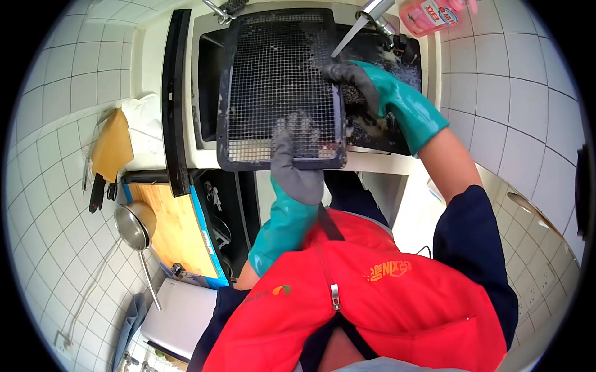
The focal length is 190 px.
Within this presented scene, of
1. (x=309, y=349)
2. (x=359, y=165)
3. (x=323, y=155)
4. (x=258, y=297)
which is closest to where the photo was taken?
(x=309, y=349)

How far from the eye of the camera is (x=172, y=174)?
472 millimetres

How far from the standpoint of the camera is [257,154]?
36.9 centimetres

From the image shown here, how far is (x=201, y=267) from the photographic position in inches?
27.23

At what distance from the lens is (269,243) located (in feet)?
1.128

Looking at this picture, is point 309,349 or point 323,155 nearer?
point 309,349

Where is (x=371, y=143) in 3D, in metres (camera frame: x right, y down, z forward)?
(0.182, -0.120, 0.439)

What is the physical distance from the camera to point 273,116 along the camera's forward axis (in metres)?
0.364

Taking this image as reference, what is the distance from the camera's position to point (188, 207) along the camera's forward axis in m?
0.551

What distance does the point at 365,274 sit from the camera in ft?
0.736

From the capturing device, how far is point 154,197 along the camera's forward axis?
1.775ft

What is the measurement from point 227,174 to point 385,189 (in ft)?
2.563

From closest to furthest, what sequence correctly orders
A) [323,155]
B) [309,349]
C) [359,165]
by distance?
[309,349] < [323,155] < [359,165]

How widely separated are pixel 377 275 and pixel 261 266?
0.709ft

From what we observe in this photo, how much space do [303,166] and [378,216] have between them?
0.379m

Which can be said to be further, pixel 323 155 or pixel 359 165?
pixel 359 165

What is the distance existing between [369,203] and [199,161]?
62.6 cm

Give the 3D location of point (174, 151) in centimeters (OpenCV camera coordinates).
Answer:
(-35.8, -11.9, 45.7)

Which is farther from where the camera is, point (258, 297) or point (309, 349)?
point (258, 297)

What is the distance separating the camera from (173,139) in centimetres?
44.5

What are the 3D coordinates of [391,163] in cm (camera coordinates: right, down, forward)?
(27.8, -8.7, 52.2)

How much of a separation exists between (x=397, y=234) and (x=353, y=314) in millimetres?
613

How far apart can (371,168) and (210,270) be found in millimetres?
729
